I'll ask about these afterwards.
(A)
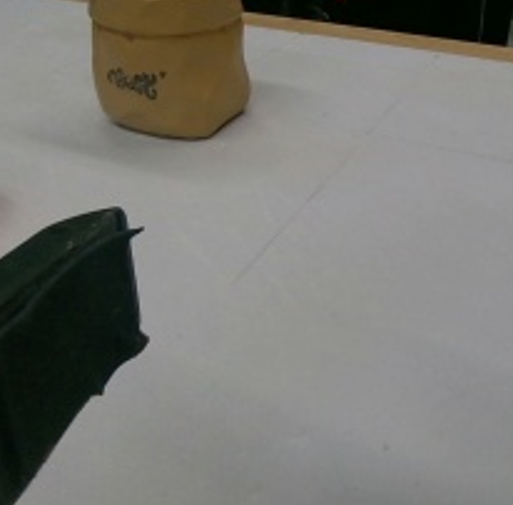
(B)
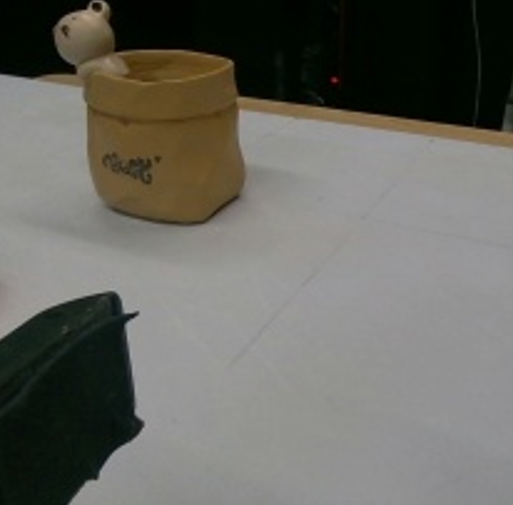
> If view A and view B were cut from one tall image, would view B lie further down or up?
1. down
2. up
2.
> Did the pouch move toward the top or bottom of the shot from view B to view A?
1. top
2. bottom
1.
